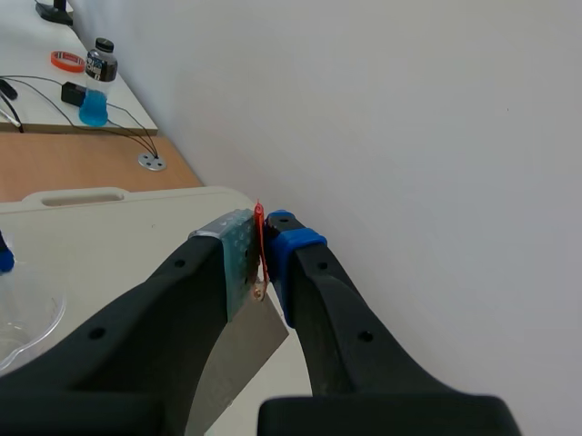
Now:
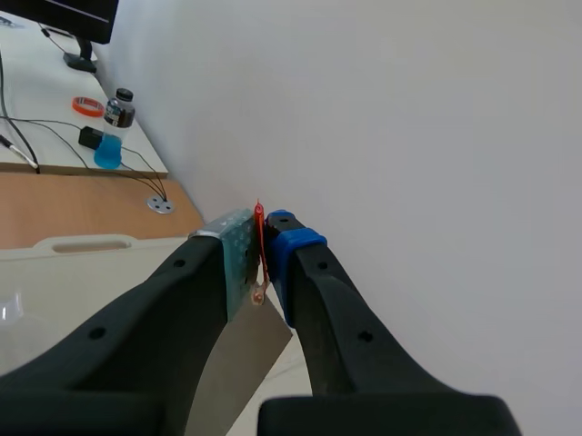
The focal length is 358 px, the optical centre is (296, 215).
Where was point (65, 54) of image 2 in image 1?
[38, 5]
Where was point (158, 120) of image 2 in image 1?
[143, 74]
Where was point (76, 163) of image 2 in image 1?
[61, 120]
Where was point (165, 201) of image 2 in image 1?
[157, 158]
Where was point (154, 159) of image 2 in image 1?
[141, 115]
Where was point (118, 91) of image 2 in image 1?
[97, 41]
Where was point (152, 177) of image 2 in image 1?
[141, 134]
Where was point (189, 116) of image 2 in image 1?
[175, 68]
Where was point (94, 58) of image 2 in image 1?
[69, 9]
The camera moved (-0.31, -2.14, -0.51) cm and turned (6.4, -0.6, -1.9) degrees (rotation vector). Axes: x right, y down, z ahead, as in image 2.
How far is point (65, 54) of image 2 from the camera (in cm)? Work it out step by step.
Match in image 1: (38, 5)
Lens distortion: small
With the camera's turn undone = (38, 5) rotated by (-6.4, 0.6, 1.9) degrees = (64, 49)
Shift in y = 49 - 54 = -5 px, too small to triangulate
Depth by eye: about 132.3 cm
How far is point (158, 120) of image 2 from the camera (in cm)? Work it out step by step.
Match in image 1: (143, 74)
Lens distortion: small
With the camera's turn undone = (143, 74) rotated by (-6.4, 0.6, 1.9) degrees = (157, 114)
Shift in y = 114 - 120 = -6 px, too small to triangulate
Depth by eye: about 116.0 cm
